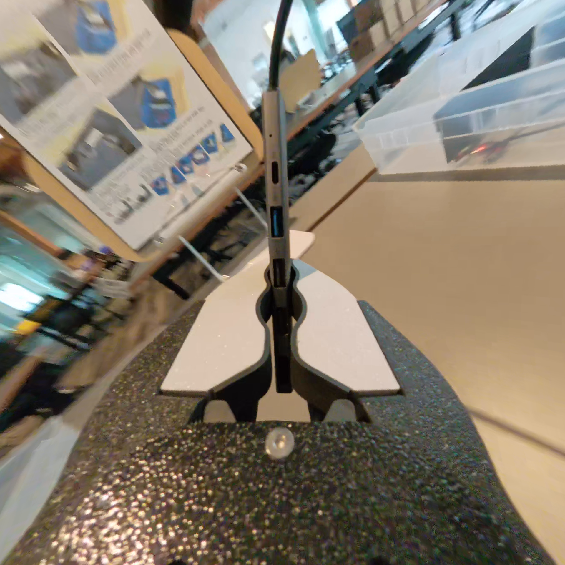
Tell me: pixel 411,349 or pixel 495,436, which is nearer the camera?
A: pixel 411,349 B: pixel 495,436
A
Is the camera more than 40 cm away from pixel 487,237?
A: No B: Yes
A
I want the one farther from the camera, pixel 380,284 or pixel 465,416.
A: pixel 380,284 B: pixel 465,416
A
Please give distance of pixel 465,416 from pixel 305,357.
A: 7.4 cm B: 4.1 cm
B
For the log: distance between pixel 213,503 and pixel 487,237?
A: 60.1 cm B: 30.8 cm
B
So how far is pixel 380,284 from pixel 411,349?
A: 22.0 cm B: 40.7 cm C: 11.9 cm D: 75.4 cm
A
